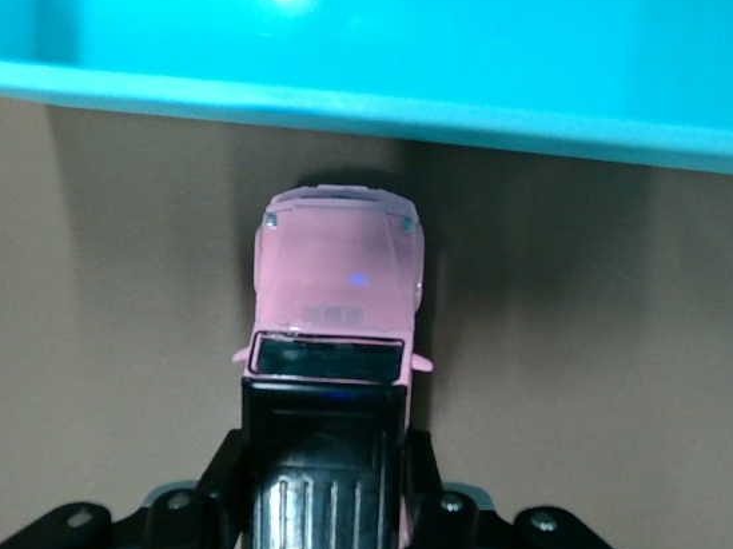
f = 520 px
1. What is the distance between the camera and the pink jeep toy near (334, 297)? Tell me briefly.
I'd say 15cm.
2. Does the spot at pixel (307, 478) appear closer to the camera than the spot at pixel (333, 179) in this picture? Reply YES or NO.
YES
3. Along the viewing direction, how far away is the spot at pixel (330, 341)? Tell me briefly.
I'd estimate 14cm.
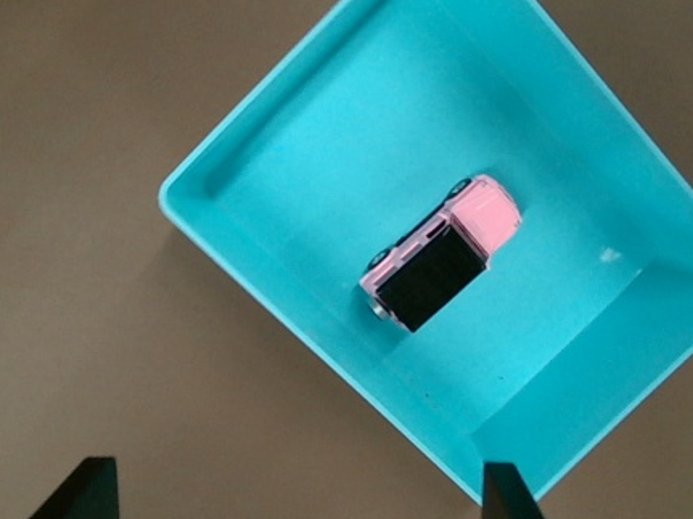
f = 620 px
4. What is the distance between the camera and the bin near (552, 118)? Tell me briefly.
I'd say 46cm.
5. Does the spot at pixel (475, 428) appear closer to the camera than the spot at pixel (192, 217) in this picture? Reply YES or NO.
NO
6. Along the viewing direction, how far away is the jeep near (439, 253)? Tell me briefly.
I'd estimate 44cm.
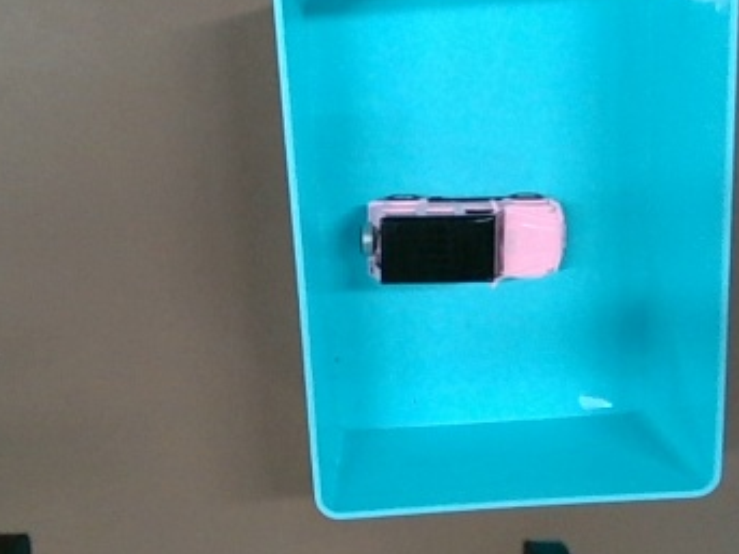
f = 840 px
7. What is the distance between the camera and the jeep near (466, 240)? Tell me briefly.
I'd say 52cm.
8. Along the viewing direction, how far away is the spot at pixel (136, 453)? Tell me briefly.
I'd estimate 60cm.
